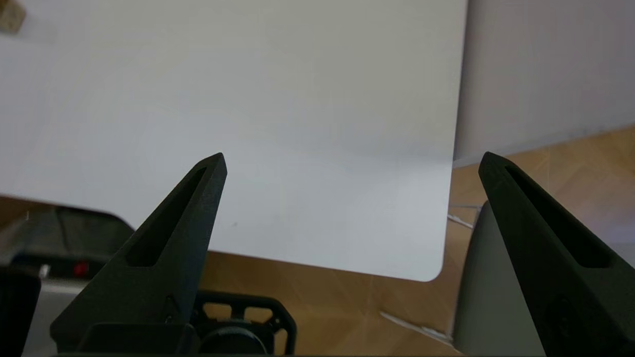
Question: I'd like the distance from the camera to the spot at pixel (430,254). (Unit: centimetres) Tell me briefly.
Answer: The distance between the lens and the spot at pixel (430,254) is 49.0 cm.

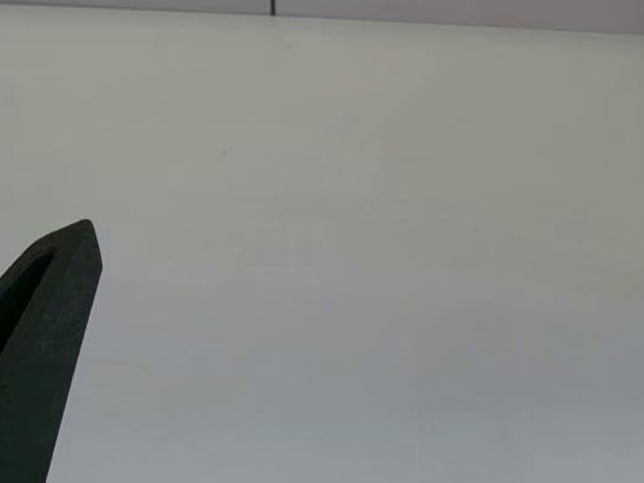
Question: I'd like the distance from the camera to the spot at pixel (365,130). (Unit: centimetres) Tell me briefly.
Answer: The distance between the lens and the spot at pixel (365,130) is 54.4 cm.

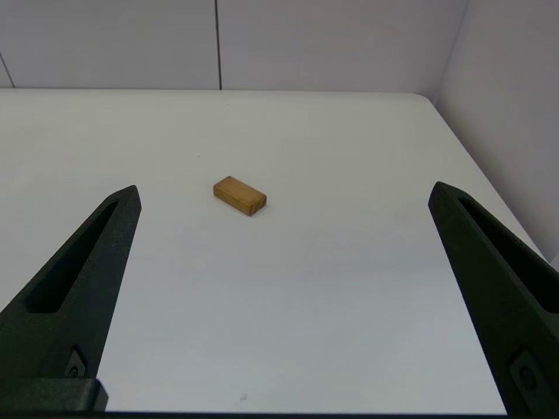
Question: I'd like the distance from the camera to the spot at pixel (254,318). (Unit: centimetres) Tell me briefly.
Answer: The distance between the lens and the spot at pixel (254,318) is 31.2 cm.

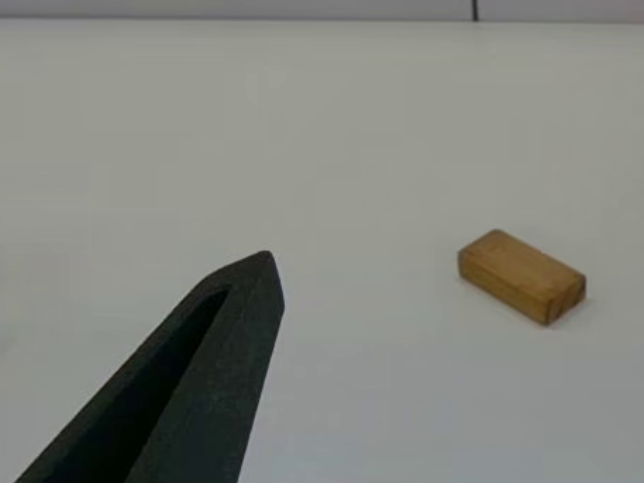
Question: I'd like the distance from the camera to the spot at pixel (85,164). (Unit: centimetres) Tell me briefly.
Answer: The distance between the lens and the spot at pixel (85,164) is 59.0 cm.

